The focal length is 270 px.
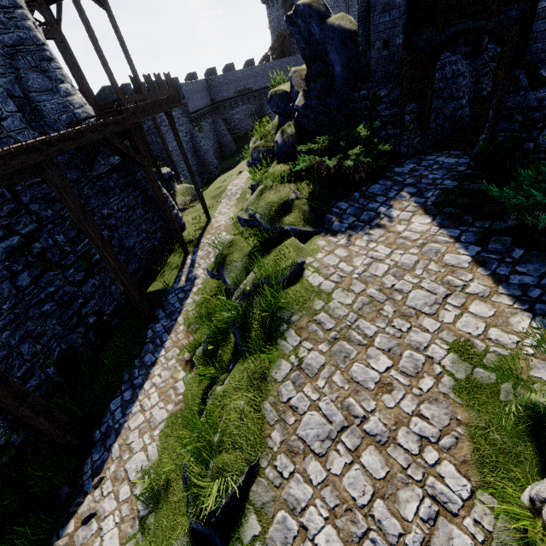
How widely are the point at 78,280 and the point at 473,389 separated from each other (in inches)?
418

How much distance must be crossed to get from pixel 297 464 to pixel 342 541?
881 millimetres

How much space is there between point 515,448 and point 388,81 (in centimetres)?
923

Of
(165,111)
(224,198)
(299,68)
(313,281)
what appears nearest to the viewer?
(313,281)

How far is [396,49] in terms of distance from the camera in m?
7.57

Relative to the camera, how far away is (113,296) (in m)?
10.1

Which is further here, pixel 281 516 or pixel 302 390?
pixel 302 390

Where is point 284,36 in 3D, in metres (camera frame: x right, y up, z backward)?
(1.68, 34.55, -39.84)

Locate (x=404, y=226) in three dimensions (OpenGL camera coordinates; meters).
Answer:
(3.01, 1.06, -6.24)

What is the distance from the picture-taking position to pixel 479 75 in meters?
11.9

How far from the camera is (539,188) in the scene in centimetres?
431

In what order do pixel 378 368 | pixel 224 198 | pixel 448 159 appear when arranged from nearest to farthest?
pixel 378 368
pixel 448 159
pixel 224 198

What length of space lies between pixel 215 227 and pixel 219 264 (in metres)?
6.09

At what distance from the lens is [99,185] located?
10.8 m

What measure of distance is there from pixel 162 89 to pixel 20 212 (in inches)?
850

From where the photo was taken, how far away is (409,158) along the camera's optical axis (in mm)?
8414

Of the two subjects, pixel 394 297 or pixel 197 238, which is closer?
pixel 394 297

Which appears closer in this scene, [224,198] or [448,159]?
[448,159]

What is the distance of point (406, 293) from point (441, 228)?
1911 mm

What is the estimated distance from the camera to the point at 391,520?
3125mm

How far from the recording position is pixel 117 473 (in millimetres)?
5652

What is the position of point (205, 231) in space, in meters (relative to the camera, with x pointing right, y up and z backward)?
(-3.46, 2.11, -13.91)

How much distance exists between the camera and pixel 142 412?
6719 mm
